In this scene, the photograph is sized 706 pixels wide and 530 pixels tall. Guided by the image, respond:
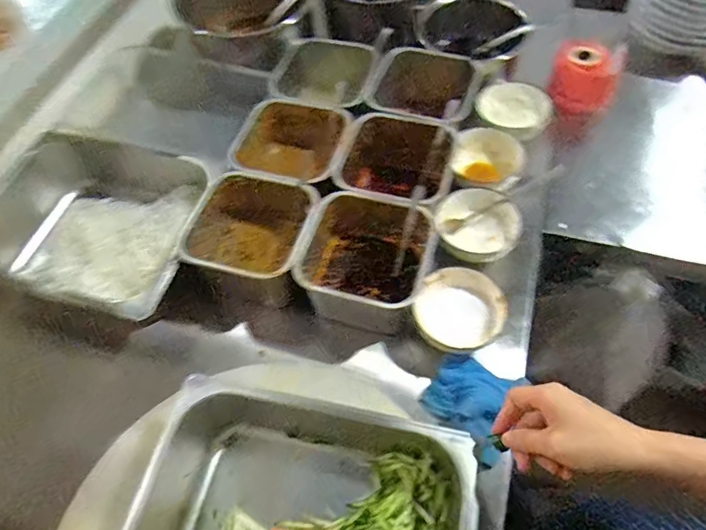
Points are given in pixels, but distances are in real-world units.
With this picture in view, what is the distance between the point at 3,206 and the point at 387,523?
700 millimetres

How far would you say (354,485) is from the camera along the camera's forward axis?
554 mm

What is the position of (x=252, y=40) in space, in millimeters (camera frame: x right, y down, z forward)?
(-182, -409, 880)

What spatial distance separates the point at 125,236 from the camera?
2.359ft

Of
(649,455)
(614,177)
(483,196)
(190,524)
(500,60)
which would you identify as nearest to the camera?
(649,455)

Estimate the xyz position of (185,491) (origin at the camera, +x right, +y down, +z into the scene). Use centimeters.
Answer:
(-18.9, 25.6, 54.7)

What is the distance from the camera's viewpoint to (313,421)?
0.594 m

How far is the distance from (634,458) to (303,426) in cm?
35.6

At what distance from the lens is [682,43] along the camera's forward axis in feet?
2.939

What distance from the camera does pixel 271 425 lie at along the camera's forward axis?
59.7 centimetres

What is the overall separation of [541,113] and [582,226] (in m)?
0.210

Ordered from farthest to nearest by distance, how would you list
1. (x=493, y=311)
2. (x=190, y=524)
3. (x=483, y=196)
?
(x=483, y=196) > (x=493, y=311) > (x=190, y=524)

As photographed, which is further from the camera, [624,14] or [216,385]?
[624,14]

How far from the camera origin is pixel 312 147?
788mm

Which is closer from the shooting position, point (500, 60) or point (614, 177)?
point (614, 177)

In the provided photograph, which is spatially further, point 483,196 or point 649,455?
point 483,196

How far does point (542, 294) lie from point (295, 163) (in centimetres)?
47.9

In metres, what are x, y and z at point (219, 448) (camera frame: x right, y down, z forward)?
(-0.159, 0.219, 0.575)

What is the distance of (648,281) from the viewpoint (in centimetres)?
73.7

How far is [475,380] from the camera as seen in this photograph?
590 millimetres

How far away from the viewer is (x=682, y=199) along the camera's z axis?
79.9 cm

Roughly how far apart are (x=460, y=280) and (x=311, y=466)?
0.301m

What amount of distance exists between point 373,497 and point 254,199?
436mm
